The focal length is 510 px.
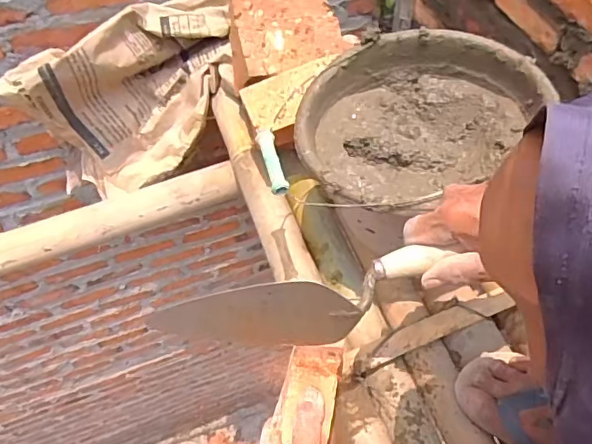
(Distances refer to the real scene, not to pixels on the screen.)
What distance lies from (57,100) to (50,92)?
0.088 ft

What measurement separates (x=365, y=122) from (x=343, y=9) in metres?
0.532

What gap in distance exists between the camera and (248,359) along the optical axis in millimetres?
2486

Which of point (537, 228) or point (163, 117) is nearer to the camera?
point (537, 228)

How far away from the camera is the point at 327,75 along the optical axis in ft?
1.959

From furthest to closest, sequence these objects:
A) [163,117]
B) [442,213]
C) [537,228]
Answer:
[163,117] > [442,213] > [537,228]

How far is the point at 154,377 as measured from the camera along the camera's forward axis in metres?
2.259

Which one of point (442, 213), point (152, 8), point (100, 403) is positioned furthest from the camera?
point (100, 403)

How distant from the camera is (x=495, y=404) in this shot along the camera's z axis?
20.75 inches

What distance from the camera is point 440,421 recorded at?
567mm

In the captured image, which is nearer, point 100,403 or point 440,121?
point 440,121

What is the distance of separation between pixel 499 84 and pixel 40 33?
75.4 centimetres

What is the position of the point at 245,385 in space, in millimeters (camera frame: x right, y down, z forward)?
(-268, 869, 2704)

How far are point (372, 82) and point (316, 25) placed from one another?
144 mm

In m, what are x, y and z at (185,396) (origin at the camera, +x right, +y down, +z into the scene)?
(-0.556, 0.880, 2.578)

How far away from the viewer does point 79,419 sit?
7.480ft

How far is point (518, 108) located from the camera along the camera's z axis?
594mm

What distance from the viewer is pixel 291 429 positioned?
16.83 inches

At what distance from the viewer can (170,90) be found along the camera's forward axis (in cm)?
90.7

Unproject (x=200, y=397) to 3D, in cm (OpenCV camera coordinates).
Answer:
(-49.8, 91.6, 265.9)

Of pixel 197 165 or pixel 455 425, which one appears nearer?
pixel 455 425

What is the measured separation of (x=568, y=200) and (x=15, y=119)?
1055 millimetres

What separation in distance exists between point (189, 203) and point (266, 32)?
1.015ft
